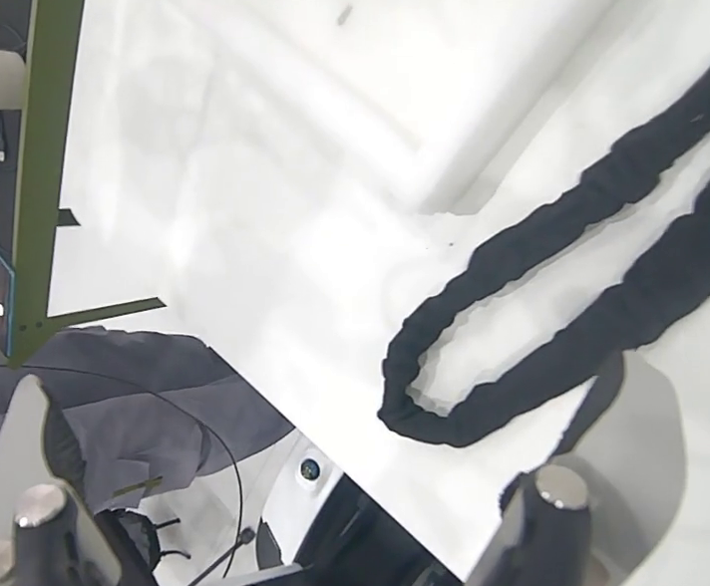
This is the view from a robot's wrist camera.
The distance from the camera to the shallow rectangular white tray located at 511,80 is 23.3cm.
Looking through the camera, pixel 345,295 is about 35.0cm away.
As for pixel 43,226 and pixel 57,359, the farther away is pixel 57,359.
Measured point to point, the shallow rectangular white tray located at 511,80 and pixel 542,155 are 5.5cm apart.
